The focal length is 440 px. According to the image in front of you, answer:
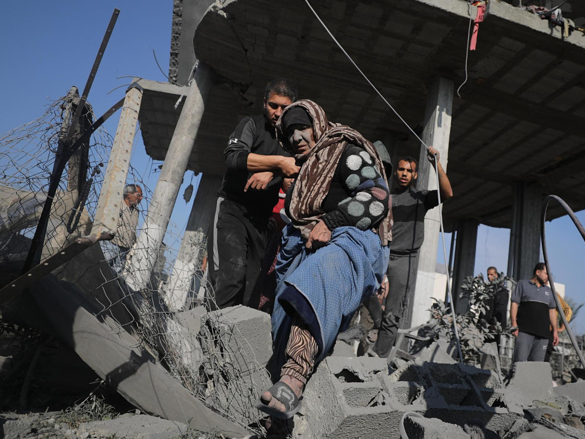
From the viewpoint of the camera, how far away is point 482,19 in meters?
6.43

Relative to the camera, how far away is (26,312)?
7.73 ft

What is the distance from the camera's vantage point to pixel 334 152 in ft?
7.72

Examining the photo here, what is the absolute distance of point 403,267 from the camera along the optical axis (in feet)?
13.6

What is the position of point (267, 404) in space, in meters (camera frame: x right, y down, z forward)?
(-0.10, 0.75, 1.77)

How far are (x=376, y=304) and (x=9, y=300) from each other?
3.23 metres

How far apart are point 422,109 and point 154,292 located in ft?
24.6

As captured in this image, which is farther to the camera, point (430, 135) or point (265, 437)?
point (430, 135)

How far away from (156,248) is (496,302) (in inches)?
258

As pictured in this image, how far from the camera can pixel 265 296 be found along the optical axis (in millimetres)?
3013

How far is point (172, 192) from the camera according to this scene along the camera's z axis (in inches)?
318

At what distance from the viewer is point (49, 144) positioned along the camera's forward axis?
2.78m

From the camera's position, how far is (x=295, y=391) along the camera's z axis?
1905mm

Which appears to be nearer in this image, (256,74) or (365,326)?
(365,326)

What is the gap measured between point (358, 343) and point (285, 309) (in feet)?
12.5

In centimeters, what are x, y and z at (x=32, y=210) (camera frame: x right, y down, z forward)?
(-168, -6, 277)

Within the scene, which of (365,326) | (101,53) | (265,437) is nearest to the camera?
(265,437)

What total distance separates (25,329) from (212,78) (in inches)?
274

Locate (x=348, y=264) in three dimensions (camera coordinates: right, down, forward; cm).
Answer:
(28, 22, 216)

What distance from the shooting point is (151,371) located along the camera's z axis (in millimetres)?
2189

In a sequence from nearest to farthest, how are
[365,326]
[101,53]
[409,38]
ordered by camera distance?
[101,53]
[365,326]
[409,38]

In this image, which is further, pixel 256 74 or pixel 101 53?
pixel 256 74

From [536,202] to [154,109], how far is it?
33.4 ft
